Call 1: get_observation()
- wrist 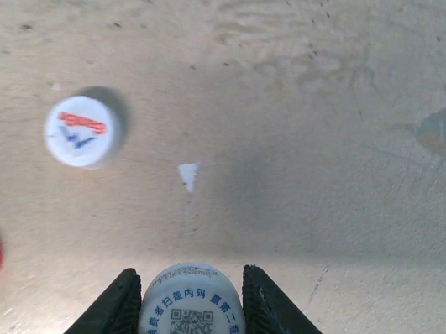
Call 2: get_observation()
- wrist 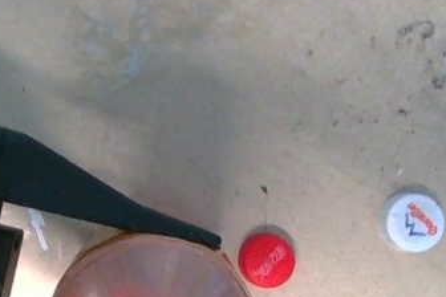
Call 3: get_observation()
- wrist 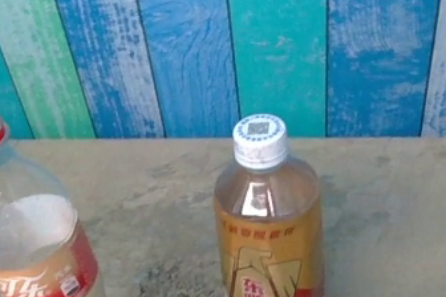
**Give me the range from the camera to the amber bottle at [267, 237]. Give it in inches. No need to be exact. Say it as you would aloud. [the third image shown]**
Twelve inches

